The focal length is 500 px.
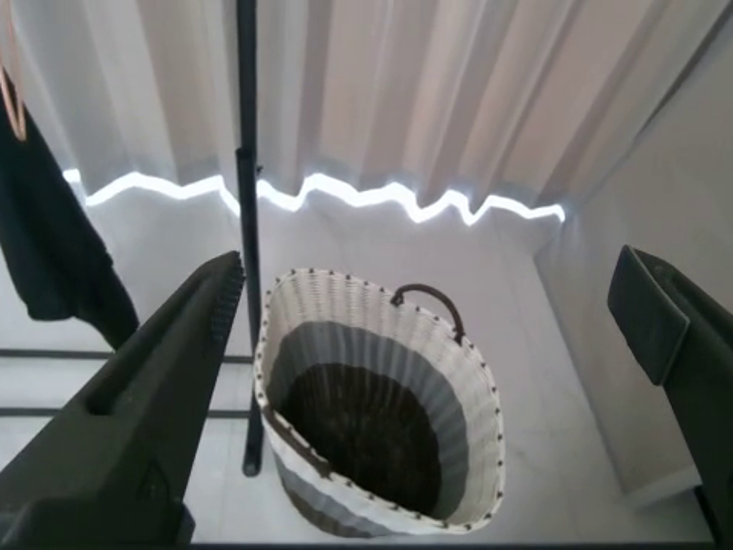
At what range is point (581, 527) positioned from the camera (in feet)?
3.715

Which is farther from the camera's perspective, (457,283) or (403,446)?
(457,283)

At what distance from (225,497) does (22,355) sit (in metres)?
0.595

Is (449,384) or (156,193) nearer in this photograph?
(449,384)

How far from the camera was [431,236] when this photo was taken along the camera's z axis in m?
1.582

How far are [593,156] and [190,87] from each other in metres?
1.137

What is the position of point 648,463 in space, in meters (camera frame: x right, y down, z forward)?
(0.679, 0.454, 1.144)

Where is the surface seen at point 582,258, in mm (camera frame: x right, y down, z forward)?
(654, -49, 1456)

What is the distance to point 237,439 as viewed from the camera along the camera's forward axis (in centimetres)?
116.9

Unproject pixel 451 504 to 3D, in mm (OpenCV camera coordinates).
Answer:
(154, 414, 880)

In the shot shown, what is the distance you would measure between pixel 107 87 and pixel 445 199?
39.20 inches

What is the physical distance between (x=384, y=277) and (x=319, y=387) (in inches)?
17.59

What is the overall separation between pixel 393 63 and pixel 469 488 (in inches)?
37.80

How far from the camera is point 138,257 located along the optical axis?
1.401 meters

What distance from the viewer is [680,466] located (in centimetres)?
107.1

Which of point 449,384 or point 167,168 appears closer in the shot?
point 449,384

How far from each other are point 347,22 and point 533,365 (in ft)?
3.328

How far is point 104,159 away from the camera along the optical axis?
1.425m

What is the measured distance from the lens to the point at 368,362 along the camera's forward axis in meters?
1.103

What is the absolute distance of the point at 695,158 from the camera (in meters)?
1.127

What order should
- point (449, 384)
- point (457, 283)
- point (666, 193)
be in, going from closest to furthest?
point (449, 384), point (666, 193), point (457, 283)

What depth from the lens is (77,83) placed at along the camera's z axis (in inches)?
48.38

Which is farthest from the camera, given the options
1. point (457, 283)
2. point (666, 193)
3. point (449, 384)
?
point (457, 283)
